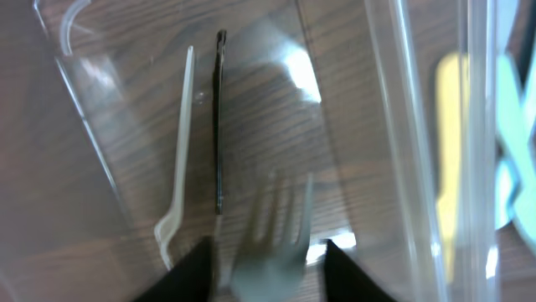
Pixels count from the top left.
Which direction and how far sideways to align the fingertips with the white fork at (269, 271)? Answer: Right: 0.1 cm.
So how far away from us is the white fork at (269, 271) in this picture? Answer: 21.5 cm.
Self-check: in my camera frame, up or down to aim at the white fork at (269, 271)? Answer: Down.
